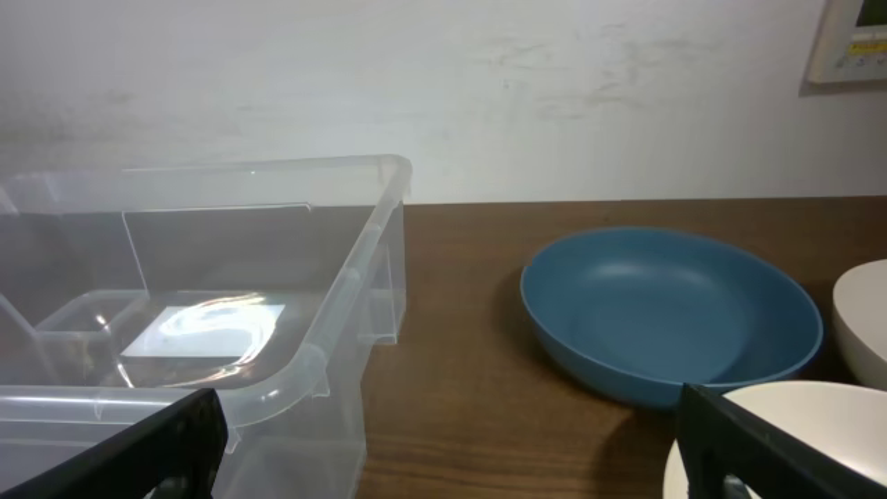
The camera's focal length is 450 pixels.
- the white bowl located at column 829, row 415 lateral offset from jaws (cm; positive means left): -21
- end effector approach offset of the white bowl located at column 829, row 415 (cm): 11
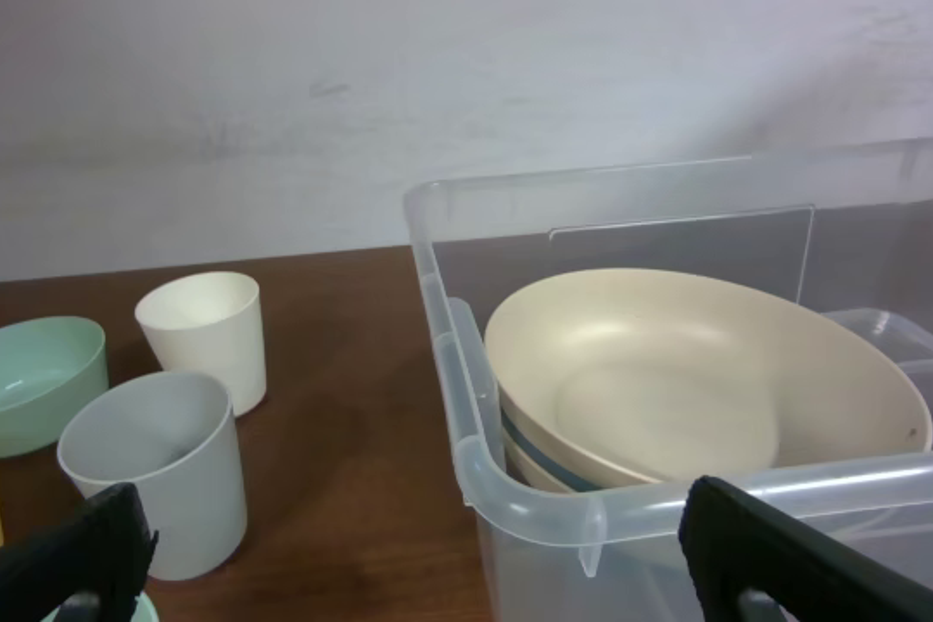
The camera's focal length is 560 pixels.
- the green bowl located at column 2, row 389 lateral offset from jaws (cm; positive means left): 31
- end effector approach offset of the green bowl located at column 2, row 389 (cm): 28
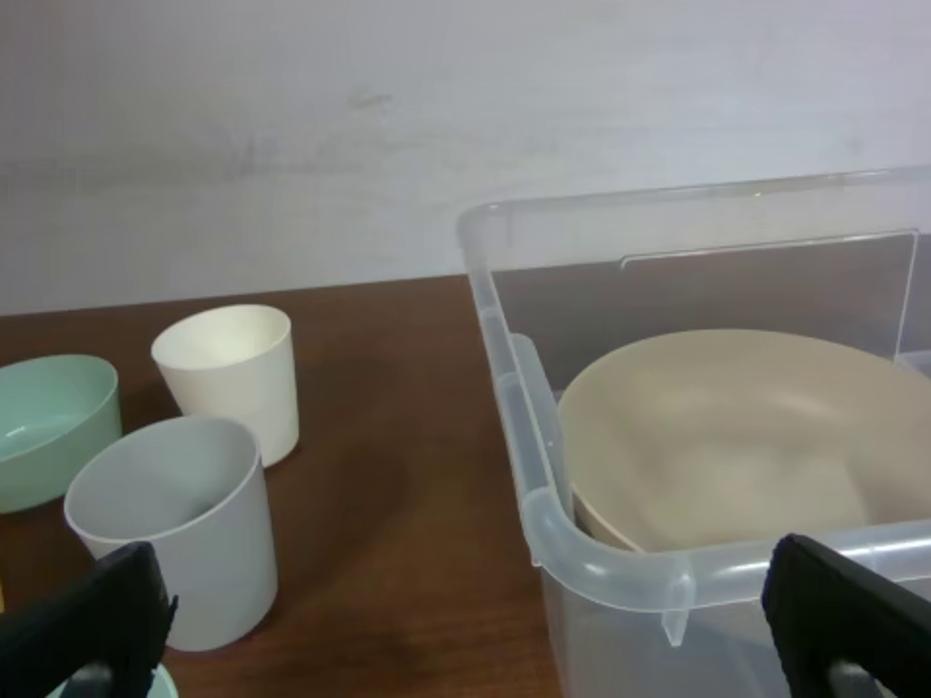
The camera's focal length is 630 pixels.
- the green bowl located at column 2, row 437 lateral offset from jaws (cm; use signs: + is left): 31
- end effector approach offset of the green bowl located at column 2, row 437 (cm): 27
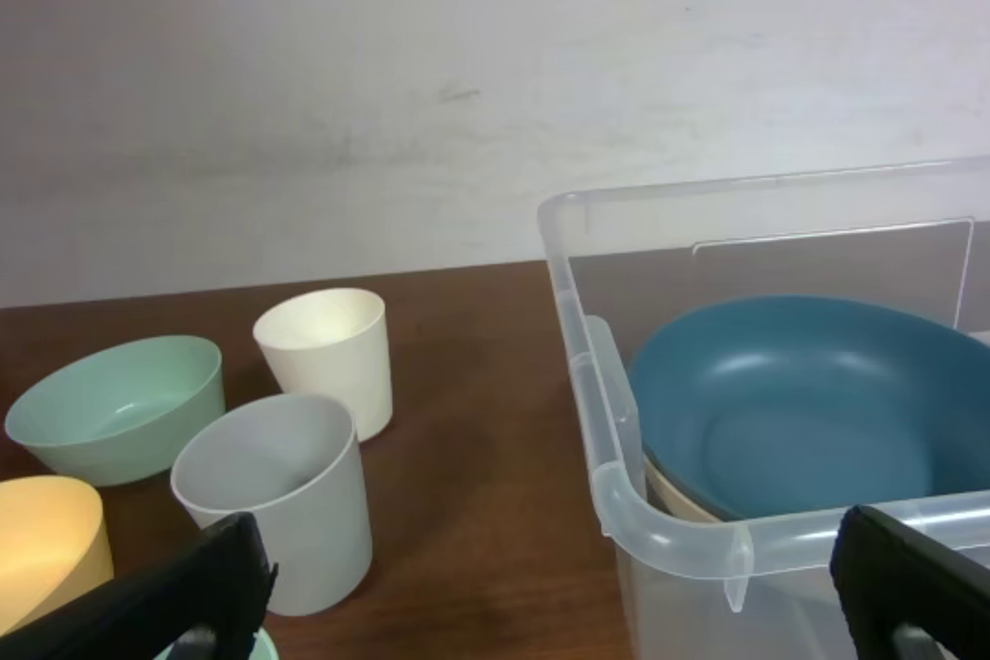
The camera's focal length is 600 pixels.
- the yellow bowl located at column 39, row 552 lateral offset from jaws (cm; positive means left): 27
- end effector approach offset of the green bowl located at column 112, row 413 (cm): 27
